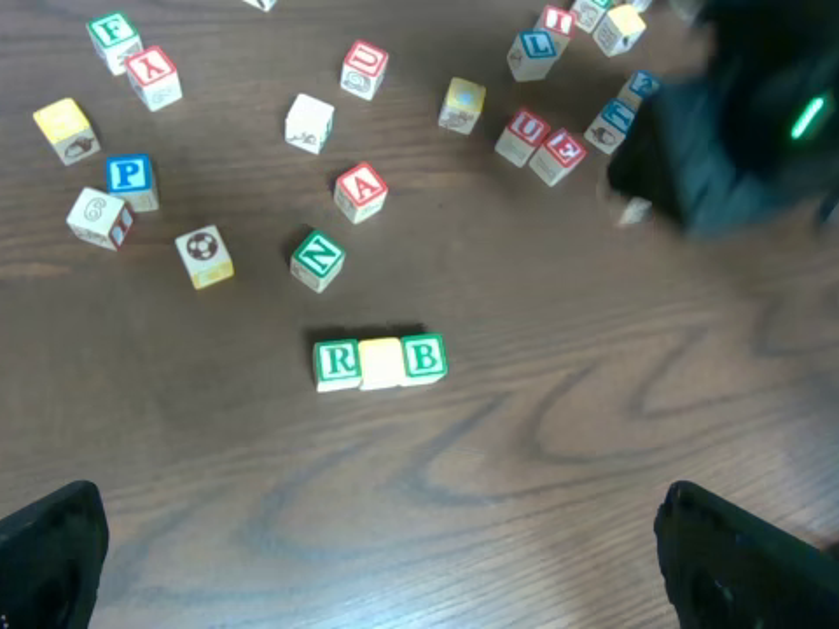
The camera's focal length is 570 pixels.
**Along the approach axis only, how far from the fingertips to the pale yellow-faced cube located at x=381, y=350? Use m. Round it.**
0.28 meters forward.

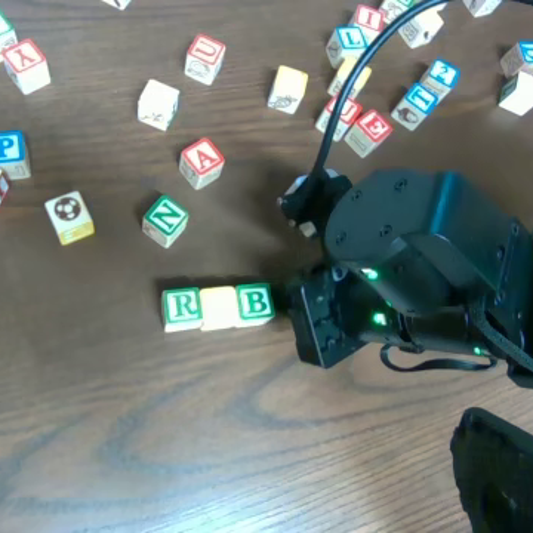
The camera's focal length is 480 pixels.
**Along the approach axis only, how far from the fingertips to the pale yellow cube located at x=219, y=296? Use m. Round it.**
0.28 meters forward.

